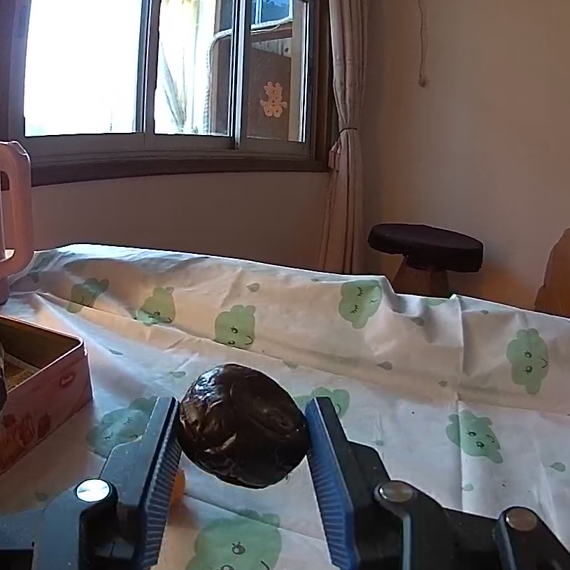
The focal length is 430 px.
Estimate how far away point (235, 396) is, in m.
0.11
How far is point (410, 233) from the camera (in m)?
2.03
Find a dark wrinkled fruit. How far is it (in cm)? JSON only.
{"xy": [240, 429], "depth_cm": 10.1}
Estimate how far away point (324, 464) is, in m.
0.09
